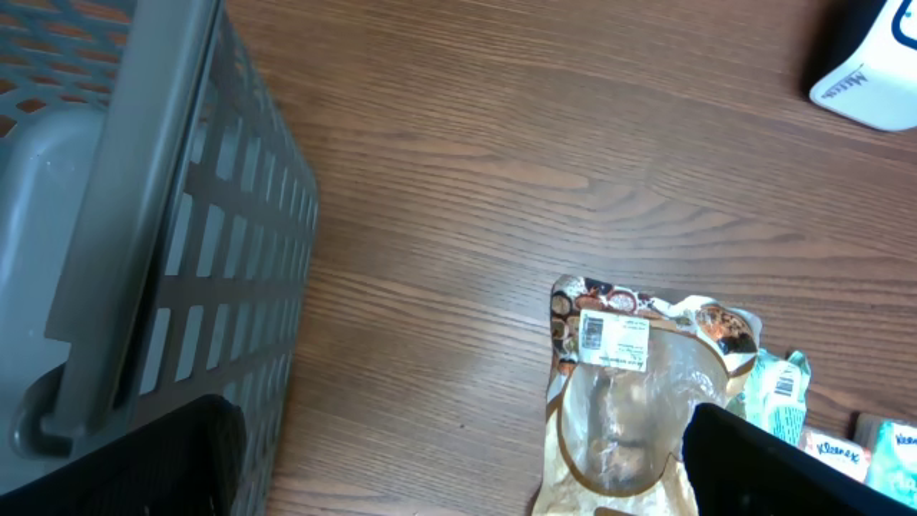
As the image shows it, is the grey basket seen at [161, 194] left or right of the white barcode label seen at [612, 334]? left
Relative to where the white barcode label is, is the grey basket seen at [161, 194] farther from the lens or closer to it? closer
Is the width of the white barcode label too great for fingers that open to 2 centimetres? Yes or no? Yes.
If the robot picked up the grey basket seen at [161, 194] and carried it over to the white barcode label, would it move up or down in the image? down
